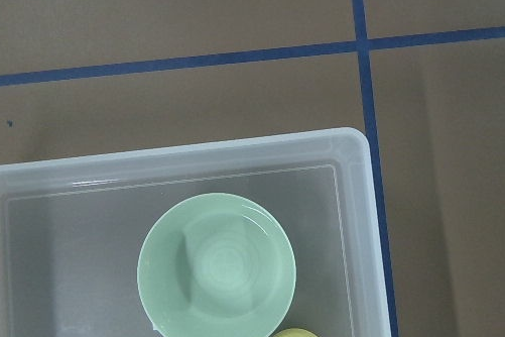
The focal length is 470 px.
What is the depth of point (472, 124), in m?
0.40
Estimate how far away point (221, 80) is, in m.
0.41
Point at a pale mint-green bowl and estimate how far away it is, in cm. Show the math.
Pixel: (216, 268)
Edges: (137, 274), (295, 274)
Apparent size = 295 − 137 = 158 px
Physical size ≈ 12.0 cm
Depth = focal length × physical size ÷ apparent size = 470 × 12.0 ÷ 158 = 35.7 cm
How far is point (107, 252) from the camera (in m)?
0.40
